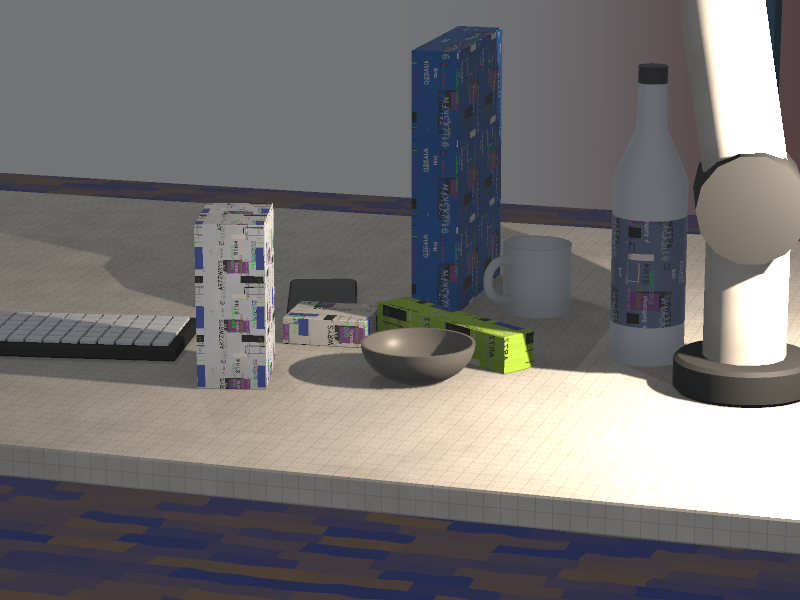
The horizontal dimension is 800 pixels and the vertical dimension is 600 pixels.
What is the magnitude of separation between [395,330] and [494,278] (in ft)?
1.284

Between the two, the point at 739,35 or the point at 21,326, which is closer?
the point at 739,35

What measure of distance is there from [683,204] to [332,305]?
40.0cm

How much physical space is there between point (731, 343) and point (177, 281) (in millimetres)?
757

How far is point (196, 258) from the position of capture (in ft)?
7.900

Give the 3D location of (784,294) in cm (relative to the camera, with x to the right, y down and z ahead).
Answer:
(36.9, -0.5, 239.2)

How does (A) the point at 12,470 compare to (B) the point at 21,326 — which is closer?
(A) the point at 12,470

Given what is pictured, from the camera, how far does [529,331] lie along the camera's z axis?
2505 mm

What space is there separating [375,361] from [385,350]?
7.2 cm

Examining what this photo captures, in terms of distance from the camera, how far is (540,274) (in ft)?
8.853

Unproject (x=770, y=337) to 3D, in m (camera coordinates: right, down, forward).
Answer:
(0.356, 0.036, 2.390)

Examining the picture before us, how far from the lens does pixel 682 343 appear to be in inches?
99.90

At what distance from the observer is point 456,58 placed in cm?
265.5

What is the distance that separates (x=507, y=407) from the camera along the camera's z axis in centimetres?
237.7

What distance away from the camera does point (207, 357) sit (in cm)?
243.2

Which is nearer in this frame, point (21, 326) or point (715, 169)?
point (715, 169)

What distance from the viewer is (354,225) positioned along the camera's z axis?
3175mm

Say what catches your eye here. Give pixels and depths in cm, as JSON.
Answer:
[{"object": "mug", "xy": [533, 277], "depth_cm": 270.0}, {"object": "bowl", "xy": [418, 354], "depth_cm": 251.5}]
